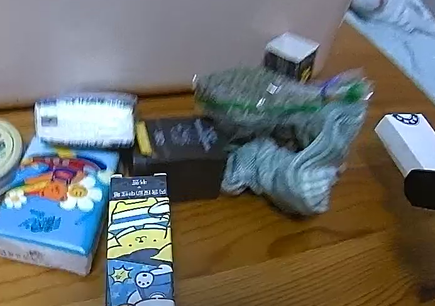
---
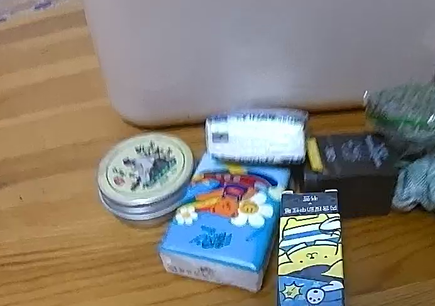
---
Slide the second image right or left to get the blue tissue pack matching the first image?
left
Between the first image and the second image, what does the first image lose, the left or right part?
left
